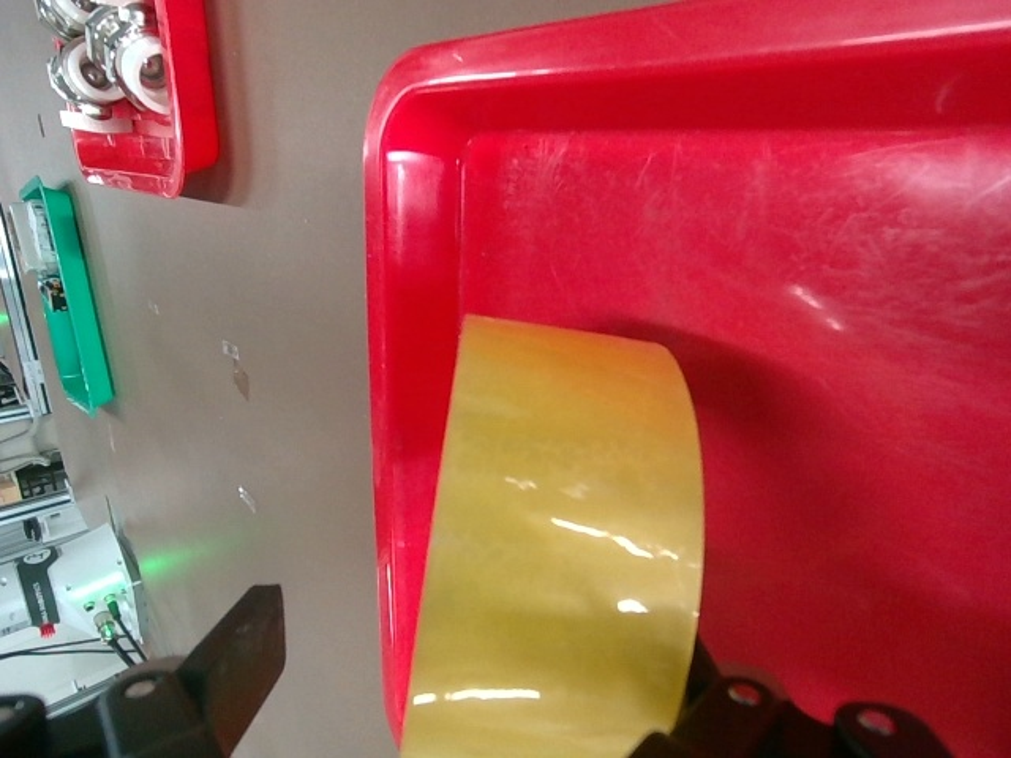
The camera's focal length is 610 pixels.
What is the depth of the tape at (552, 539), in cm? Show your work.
Real size: about 5.0 cm
Edges: (432, 536), (701, 571)
Size in the image = sqrt((701 - 432)^2 + (571 - 536)^2) = 271 px
Distance = focal length * real size / size in the image = 610 * 5.0 / 271 = 11.3 cm
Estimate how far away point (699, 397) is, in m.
0.179
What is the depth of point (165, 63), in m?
0.366
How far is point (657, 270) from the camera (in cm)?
18.0
